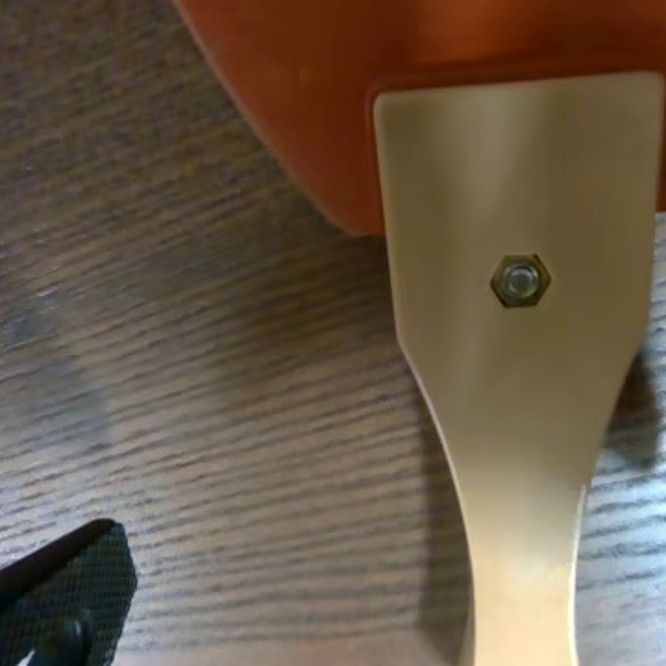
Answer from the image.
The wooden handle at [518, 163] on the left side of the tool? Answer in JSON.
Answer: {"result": false}
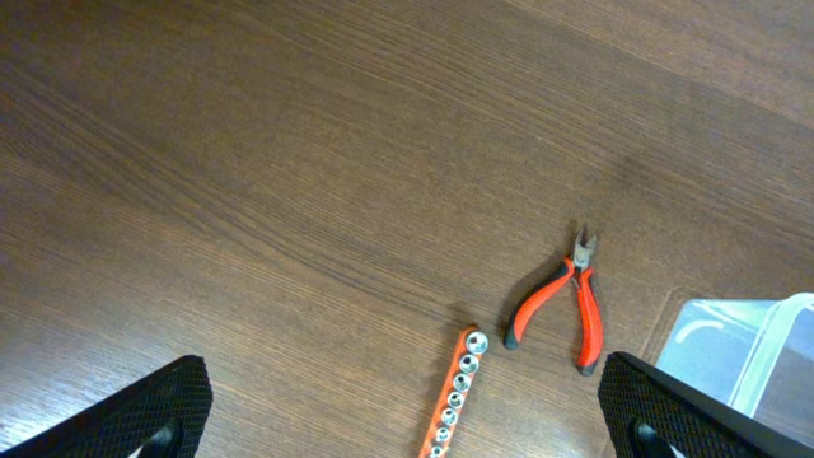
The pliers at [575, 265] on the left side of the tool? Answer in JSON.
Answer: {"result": false}
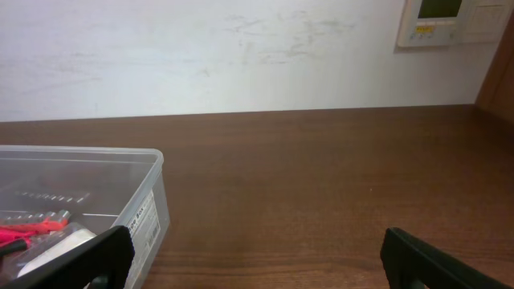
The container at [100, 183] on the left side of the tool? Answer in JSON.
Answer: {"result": true}
